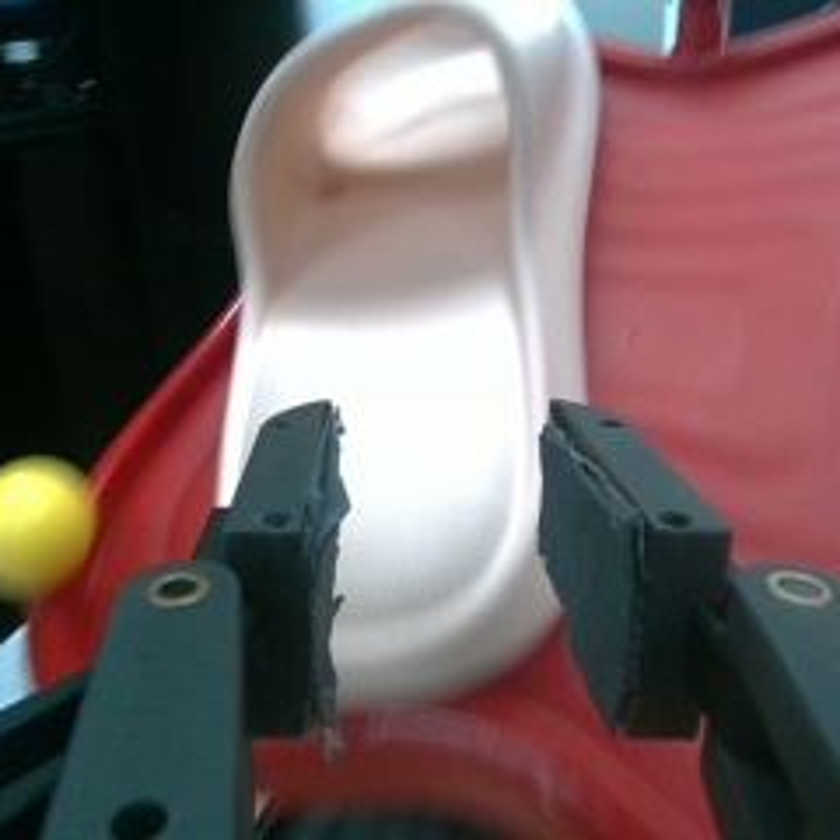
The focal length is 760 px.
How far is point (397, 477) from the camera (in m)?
0.17
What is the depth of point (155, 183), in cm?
120.9
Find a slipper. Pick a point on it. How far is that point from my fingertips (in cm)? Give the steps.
Where the fingertips would meet: pixel (436, 478), depth ≈ 11.2 cm
Slipper: pixel (418, 141), depth ≈ 25.5 cm
Forward = object depth − fingertip depth = 25.5 − 11.2 = 14.3 cm
Right of the fingertips ≈ 0.6 cm
Down from the fingertips ≈ -10.3 cm
Distance = √(forward² + right² + down²) = √(14.3² + 0.6² + (-10.3)²) = 17.6 cm
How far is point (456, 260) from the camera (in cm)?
21.1
